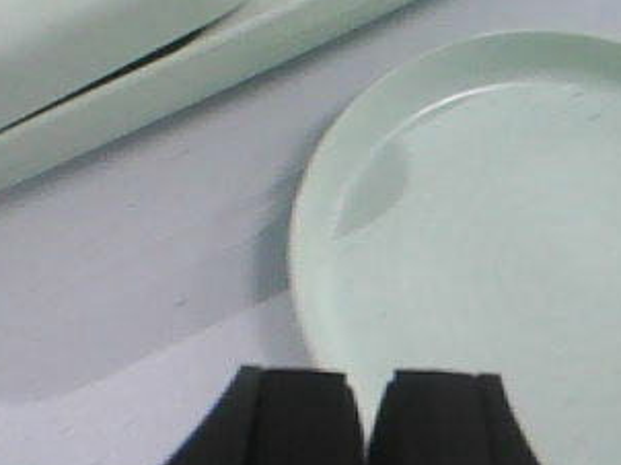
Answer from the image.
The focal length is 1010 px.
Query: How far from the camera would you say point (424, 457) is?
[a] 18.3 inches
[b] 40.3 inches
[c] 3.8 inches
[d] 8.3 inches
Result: c
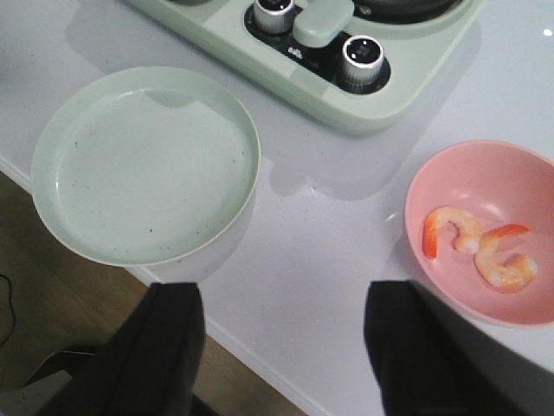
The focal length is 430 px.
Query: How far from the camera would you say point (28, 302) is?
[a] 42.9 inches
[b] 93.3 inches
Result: a
